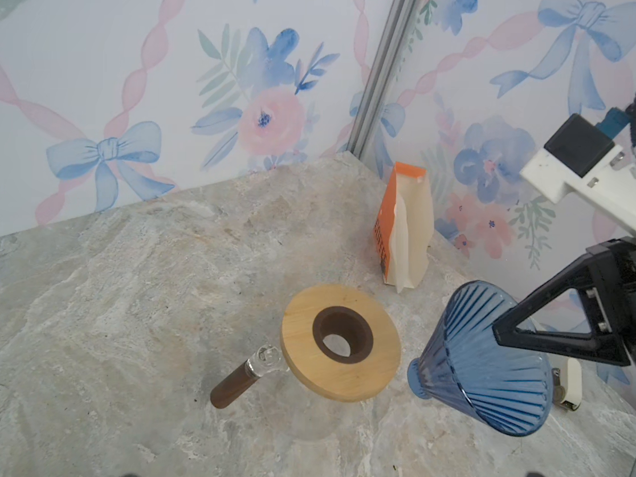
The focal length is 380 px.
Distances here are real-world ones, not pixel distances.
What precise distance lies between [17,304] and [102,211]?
0.17 metres

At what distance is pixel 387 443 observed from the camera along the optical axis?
42.5 centimetres

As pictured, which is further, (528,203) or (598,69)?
(528,203)

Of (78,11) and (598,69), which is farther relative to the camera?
(598,69)

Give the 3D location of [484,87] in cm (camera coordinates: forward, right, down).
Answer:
(66.7, 28.6, -23.8)

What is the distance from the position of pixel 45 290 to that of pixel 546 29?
74.8 cm

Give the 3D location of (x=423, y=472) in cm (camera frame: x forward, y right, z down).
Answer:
(41.1, 12.0, 25.0)

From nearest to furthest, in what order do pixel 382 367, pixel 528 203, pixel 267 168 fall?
pixel 382 367, pixel 528 203, pixel 267 168

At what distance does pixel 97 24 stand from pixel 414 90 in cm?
53.5

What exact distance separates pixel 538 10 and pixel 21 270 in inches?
30.30

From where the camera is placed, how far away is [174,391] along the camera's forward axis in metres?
0.41

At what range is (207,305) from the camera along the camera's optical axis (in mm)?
494

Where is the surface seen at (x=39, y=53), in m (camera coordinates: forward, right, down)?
(0.434, -0.292, -0.180)

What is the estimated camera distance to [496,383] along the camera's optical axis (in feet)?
0.87

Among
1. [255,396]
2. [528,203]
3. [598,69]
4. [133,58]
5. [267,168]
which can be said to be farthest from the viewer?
[267,168]

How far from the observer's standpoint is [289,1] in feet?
1.95

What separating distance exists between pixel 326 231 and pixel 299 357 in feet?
1.12

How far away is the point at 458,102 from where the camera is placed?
2.314ft

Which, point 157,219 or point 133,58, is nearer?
point 133,58

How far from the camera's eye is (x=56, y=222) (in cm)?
52.6

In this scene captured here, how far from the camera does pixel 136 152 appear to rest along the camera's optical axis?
1.863 feet

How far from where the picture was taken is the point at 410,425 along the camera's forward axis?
1.466ft

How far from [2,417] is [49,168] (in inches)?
11.12
